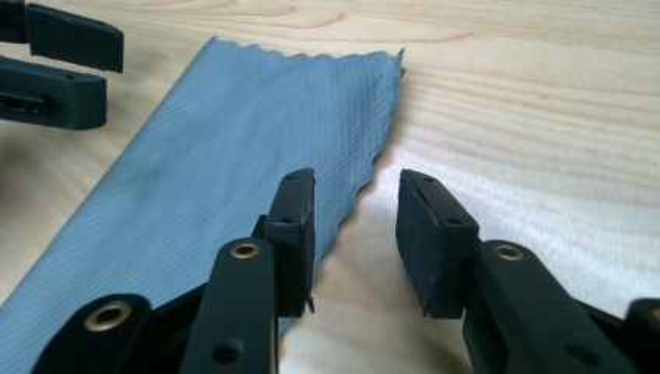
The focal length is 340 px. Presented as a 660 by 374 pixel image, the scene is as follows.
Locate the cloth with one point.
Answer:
(234,155)

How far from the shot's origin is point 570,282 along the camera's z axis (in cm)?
9.4

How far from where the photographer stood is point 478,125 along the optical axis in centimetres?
12.4

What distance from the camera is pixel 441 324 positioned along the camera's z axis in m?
0.099

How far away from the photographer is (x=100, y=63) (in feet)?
0.597

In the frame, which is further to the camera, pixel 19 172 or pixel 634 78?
pixel 19 172

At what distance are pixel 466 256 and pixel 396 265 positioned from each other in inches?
1.83

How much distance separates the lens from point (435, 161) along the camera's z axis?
0.404 feet

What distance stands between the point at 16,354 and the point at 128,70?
16.0cm

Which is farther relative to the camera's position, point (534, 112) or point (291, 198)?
point (534, 112)

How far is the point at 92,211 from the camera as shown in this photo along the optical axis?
0.165m

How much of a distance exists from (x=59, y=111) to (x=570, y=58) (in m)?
0.200

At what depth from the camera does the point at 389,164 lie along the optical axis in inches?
5.04

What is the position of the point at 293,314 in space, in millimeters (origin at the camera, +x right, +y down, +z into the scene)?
(-8, 28, 74)

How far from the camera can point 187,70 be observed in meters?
0.193

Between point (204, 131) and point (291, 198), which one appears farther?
point (204, 131)

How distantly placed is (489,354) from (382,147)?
84mm

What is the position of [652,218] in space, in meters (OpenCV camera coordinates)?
(0.092, 0.009, 0.095)
